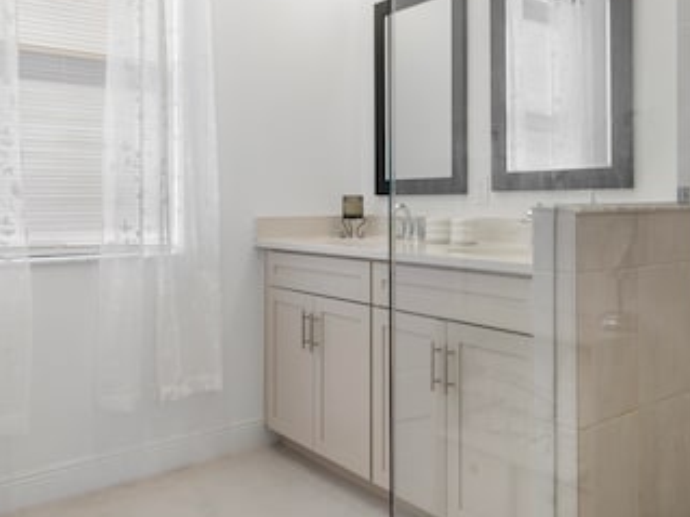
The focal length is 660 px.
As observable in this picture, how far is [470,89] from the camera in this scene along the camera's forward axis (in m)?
1.37

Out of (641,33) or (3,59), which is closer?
(641,33)

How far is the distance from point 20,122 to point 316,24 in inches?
52.8

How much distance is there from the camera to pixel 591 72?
1.32 metres

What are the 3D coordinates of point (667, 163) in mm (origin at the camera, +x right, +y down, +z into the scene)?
(699, -205, 1329)

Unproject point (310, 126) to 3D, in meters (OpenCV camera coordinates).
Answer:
(-0.15, -0.63, 3.11)

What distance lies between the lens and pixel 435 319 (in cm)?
142

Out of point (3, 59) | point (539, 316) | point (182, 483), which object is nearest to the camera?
point (539, 316)

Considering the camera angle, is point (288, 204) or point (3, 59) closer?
point (3, 59)

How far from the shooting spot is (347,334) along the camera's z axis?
245cm

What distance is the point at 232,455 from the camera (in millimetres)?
2968

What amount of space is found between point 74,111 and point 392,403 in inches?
70.1

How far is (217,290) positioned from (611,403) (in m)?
1.80

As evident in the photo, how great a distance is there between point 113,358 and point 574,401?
1.84 m

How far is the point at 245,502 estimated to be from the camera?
251 cm

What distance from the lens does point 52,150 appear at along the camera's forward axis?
2.52 meters

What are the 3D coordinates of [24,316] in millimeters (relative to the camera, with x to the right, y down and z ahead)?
(-1073, 183, 2440)

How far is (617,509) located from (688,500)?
192 millimetres

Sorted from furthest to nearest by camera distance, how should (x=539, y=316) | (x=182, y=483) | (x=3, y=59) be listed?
(x=182, y=483), (x=3, y=59), (x=539, y=316)

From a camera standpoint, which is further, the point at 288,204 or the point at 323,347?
the point at 288,204

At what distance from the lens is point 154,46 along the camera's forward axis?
101 inches

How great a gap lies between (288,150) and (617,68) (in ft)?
6.33

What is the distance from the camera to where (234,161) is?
115 inches
